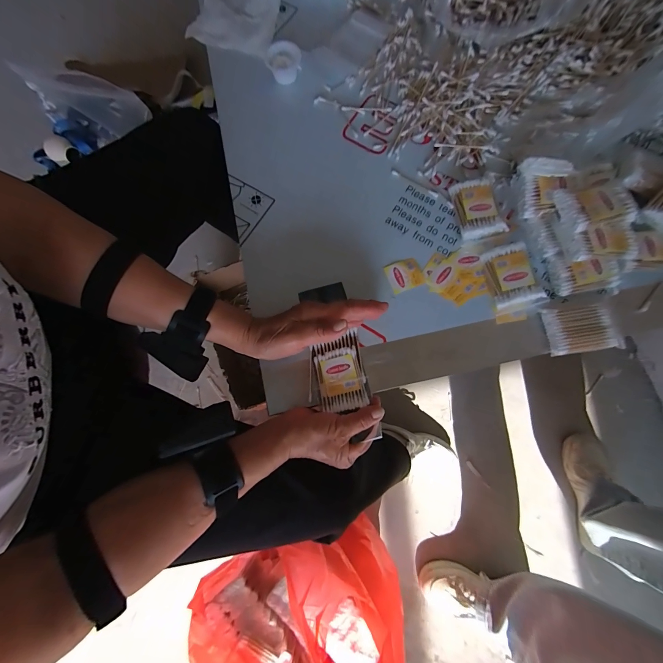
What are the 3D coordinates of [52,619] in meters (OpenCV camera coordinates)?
(-0.185, 0.191, 0.199)

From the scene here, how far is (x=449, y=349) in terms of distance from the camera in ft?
1.23

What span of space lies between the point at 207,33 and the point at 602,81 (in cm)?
58.5

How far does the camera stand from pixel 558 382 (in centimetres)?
82.8

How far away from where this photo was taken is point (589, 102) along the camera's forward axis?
0.40 metres

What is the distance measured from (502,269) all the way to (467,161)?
0.17m

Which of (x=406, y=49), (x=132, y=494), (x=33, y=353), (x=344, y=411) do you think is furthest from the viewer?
(x=406, y=49)

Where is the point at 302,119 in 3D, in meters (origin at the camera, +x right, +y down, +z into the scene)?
(-0.046, -0.332, 0.471)

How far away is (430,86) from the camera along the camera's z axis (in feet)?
1.43

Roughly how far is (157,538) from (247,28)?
0.69m

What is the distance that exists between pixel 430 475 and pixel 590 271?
57.9 cm

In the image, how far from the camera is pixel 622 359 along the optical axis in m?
0.80

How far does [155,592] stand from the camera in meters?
0.80

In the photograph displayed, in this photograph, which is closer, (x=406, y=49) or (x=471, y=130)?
(x=471, y=130)

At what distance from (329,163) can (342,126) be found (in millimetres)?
54

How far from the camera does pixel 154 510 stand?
0.848ft

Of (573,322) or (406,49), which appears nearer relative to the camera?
(573,322)

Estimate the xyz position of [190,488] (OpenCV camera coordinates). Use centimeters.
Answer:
(-12.8, 14.3, 27.2)

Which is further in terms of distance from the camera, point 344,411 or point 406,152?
point 406,152

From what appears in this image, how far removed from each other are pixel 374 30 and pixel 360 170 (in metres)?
0.23

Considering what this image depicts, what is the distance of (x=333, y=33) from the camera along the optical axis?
471 millimetres

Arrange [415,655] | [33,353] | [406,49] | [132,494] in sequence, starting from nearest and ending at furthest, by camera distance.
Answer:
[33,353]
[132,494]
[406,49]
[415,655]

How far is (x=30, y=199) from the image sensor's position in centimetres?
23.6
